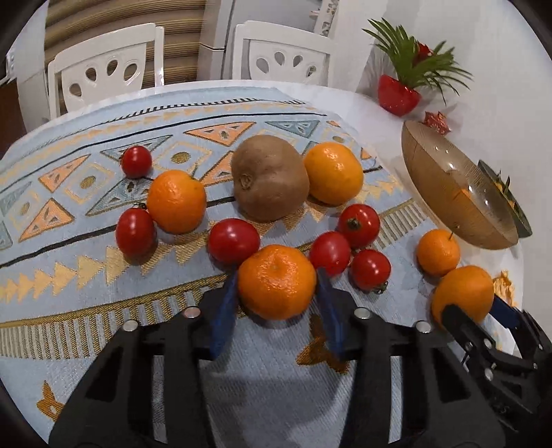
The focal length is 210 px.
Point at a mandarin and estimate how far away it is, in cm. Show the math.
Pixel: (276, 281)
Edges: (237, 282), (316, 282)
Span in the image = 316 − 237 = 79 px
Actual span ≈ 4.1 cm
Depth = focal length × actual span / span in the image = 210 × 4.1 / 79 = 10.9 cm
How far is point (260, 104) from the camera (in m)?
0.284
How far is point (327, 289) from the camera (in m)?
0.099
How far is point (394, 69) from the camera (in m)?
0.567
